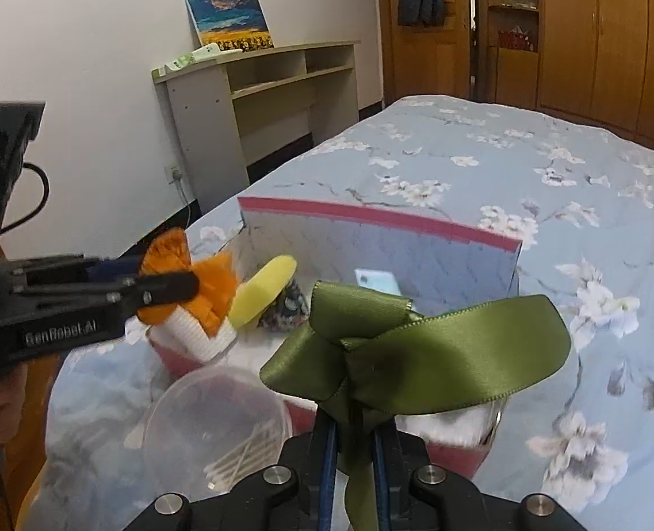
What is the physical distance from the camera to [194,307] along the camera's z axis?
202 millimetres

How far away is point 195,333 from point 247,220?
0.138m

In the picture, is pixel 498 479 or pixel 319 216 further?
pixel 319 216

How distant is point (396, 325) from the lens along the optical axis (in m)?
0.083

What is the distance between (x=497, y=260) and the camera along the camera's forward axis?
265mm

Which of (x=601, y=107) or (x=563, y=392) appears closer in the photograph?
(x=563, y=392)

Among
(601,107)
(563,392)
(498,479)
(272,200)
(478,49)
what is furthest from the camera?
(478,49)

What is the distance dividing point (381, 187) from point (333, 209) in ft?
0.828

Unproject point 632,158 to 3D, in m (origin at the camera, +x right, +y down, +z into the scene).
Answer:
(0.898, -0.373, 0.737)

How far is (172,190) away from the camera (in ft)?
4.964

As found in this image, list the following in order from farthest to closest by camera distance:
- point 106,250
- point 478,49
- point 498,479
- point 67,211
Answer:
1. point 478,49
2. point 106,250
3. point 67,211
4. point 498,479

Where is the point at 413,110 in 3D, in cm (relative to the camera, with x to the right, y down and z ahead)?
(26.0, -49.6, 101.8)

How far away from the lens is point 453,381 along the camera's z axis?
0.224ft

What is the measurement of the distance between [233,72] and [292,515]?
72.51 inches

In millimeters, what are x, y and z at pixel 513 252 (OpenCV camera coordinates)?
(146, -14, 252)

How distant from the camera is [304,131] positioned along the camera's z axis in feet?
7.413

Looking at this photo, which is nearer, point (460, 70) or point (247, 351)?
point (247, 351)

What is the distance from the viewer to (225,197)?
4.977 ft

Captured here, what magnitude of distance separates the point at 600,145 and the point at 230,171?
53.55 inches

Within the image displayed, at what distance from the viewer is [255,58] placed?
63.03 inches

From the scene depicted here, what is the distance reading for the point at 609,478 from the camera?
0.489ft

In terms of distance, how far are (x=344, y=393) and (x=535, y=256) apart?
370 mm

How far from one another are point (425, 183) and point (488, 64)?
106.92 inches
